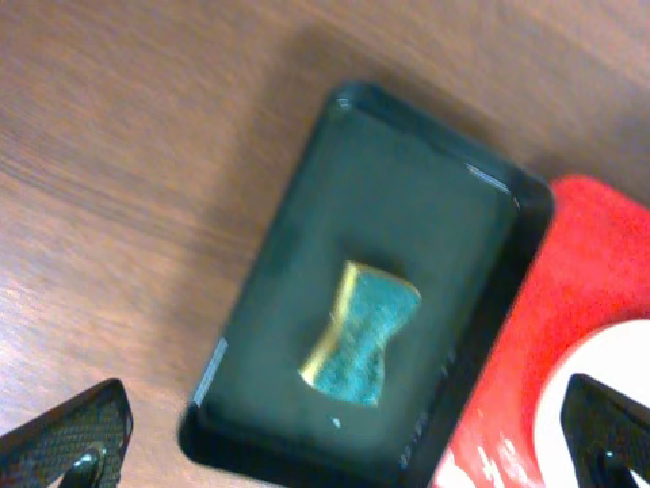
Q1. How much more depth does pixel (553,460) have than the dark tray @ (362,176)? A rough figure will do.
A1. About 53 mm

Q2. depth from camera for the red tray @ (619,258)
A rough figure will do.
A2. About 375 mm

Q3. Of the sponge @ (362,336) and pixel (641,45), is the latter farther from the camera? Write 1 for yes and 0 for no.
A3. 1

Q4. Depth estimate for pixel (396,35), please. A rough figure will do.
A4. About 324 mm

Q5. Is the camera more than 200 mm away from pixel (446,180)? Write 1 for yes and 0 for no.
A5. 1

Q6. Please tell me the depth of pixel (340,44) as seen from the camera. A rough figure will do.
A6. About 317 mm

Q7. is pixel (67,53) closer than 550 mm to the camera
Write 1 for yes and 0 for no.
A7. 1

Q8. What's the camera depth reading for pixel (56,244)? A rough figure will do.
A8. About 296 mm

